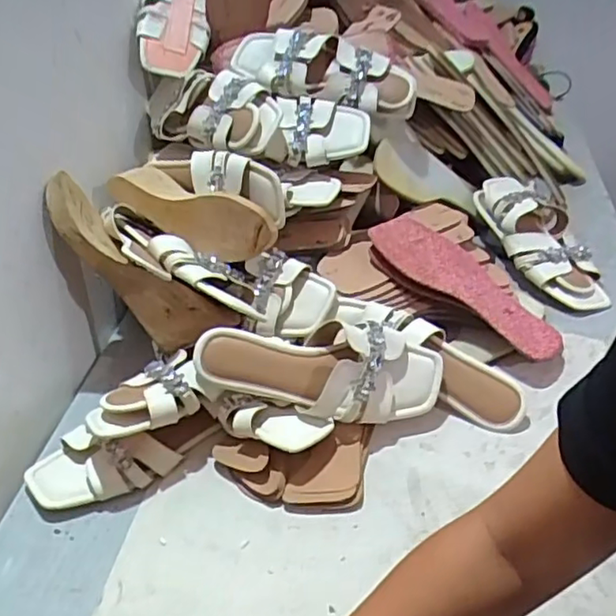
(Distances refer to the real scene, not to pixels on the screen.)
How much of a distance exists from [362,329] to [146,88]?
45.9 cm

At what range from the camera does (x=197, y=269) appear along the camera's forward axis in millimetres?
641

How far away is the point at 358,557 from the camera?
1.764 feet

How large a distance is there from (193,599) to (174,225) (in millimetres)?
381

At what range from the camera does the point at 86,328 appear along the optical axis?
742 mm

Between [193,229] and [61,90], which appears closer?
[193,229]

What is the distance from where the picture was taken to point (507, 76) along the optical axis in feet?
3.46

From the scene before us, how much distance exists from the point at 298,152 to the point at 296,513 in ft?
1.33

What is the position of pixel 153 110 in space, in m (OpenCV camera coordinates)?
(-0.212, -0.271, 0.856)

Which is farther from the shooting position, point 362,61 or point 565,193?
point 565,193

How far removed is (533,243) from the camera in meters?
0.79

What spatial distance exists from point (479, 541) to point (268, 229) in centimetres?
40.8

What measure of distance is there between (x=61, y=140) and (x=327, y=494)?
1.819ft

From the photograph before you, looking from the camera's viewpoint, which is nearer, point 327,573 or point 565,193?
point 327,573

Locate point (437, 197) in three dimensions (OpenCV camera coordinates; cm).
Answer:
(17.8, -15.3, 86.0)

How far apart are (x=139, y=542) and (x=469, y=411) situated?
344 mm

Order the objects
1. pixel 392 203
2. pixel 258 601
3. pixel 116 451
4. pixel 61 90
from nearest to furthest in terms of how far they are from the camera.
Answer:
pixel 258 601, pixel 116 451, pixel 61 90, pixel 392 203

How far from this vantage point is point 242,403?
2.058 feet

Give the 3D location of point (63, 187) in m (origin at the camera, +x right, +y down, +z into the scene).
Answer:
(-0.250, -0.123, 0.638)

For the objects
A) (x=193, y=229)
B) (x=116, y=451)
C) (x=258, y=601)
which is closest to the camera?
(x=258, y=601)

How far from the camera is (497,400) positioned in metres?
0.64

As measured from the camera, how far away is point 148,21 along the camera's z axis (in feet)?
2.41

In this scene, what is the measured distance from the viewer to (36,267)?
0.65m
